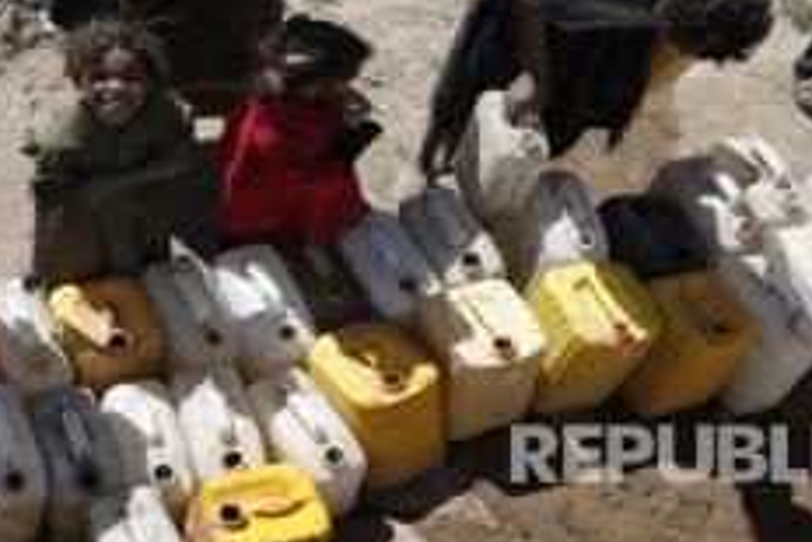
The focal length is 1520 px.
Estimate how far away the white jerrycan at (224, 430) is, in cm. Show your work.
Endpoints: (201, 365), (232, 470)
Physical size ≈ 31.6 cm
Size in the image = sqrt((232 - 201)^2 + (470 - 365)^2) = 109 px
Depth = focal length * physical size / size in the image = 1520 * 31.6 / 109 = 440.7 cm
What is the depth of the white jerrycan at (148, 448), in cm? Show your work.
Endpoints: (128, 381), (176, 517)
Physical size ≈ 40.7 cm
Size in the image = sqrt((176 - 128)^2 + (517 - 381)^2) = 144 px
Depth = focal length * physical size / size in the image = 1520 * 40.7 / 144 = 429.6 cm
